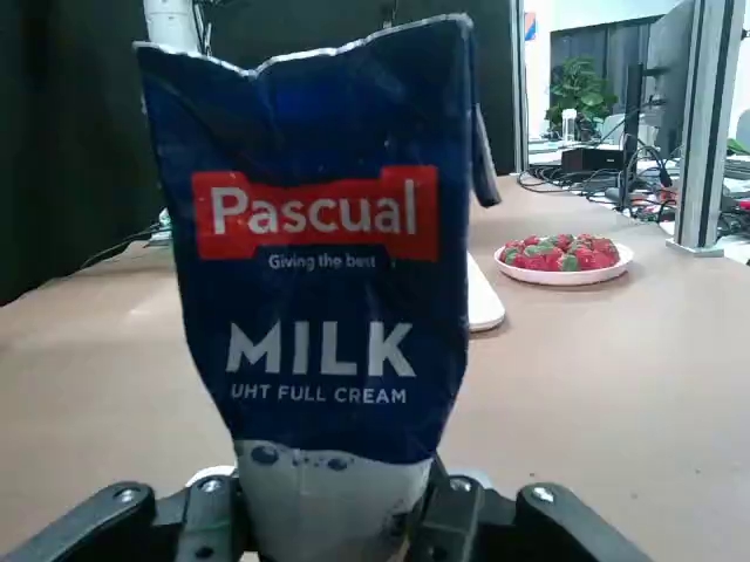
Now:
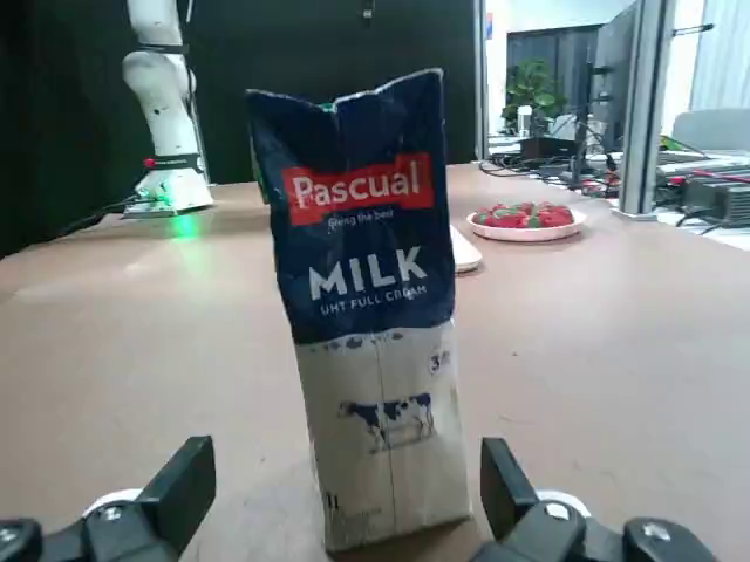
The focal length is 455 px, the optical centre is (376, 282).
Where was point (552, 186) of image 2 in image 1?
[597, 205]
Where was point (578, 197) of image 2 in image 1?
[626, 221]
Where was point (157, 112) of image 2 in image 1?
hidden
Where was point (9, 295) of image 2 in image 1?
[7, 347]
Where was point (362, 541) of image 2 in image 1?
out of view
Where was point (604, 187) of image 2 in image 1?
[657, 208]
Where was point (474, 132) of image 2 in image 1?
[512, 140]
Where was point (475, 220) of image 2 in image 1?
[502, 258]
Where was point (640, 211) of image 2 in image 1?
[701, 244]
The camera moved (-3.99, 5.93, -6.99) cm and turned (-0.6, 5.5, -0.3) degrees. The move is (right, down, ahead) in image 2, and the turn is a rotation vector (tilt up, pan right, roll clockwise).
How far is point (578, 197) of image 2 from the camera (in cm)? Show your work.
Match in image 1: (626, 221)
Lens distortion: small
Corrected for the turn = (626, 221) rotated by (0.6, -5.5, 0.3) degrees = (572, 220)
Parallax in y = 220 - 197 = 23 px
Pixels from centre = 220 - 282 = -62 px
Depth = (focal length * move down - pixels from centre * move ahead) / parallax = (455 * 5.93 - (-62) * (-6.99)) / 23 = (2698.15 - 433.38) / 23 = 2264.77 / 23 = 98.5 cm
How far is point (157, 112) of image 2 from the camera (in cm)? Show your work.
Match in image 1: hidden, so can't triangulate
Depth by eye ~ 114.8 cm
